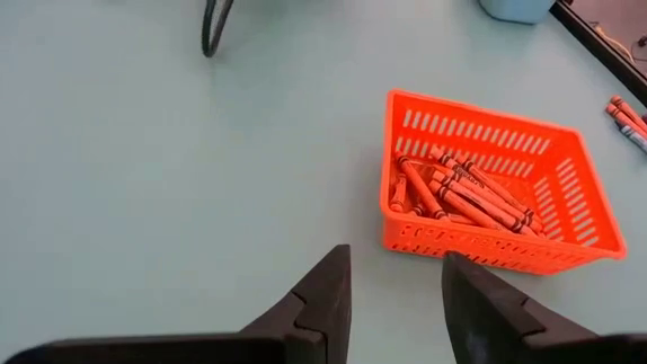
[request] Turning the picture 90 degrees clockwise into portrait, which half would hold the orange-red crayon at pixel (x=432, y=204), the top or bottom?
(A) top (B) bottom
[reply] B
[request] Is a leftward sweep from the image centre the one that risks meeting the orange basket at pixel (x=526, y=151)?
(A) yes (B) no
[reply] B
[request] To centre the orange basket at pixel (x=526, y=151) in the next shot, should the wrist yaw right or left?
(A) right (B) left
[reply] A
